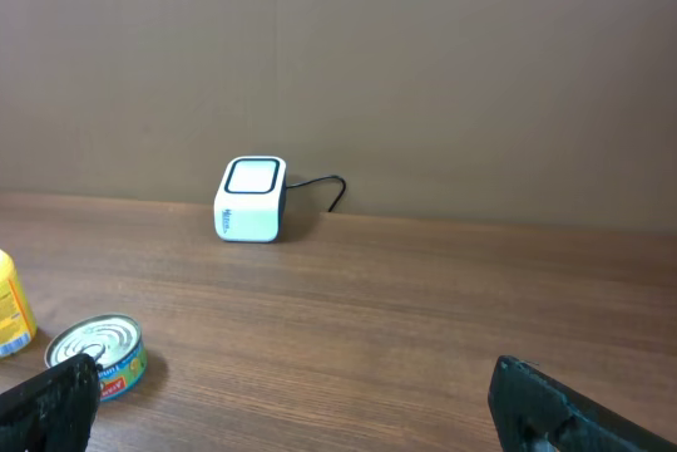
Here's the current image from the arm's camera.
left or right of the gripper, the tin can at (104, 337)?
left

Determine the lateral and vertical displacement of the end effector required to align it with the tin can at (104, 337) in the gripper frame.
left: 16.4 cm / down: 16.0 cm

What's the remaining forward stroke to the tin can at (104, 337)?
20.1 cm

